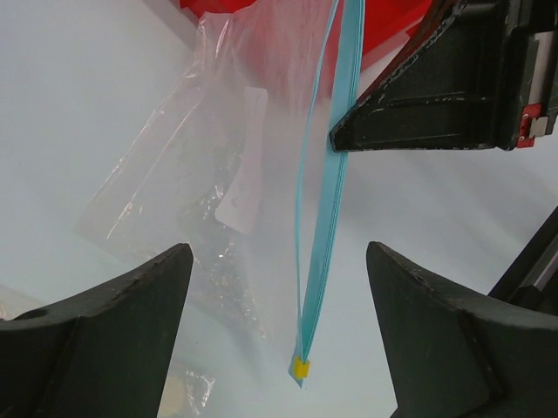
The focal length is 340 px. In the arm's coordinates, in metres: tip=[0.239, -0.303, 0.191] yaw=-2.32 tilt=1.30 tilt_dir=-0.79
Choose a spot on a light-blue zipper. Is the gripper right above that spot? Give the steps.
Light-blue zipper: pixel (347, 69)
Going straight down, the gripper lands at: (251, 302)
Gap right in the picture ≈ 0.028 m
Gap up in the picture ≈ 0.077 m
Picture right, in the arm's axes = (cos(yaw), sin(yaw)) = (cos(-2.32), sin(-2.32)) = (-0.681, -0.732)
Picture up, in the arm's axes = (-sin(yaw), cos(yaw)) = (0.732, -0.681)
Move = gap right × picture right + gap up × picture up = 0.028 × (-0.681, -0.732) + 0.077 × (0.732, -0.681) = (0.037, -0.073) m
New position = tip + move = (0.239, -0.303) + (0.037, -0.073) = (0.276, -0.376) m
Distance to move = √(0.037² + (-0.073)²) = 0.082 m
Lined up (within 0.02 m)? 0.082 ≥ 0.02, so no
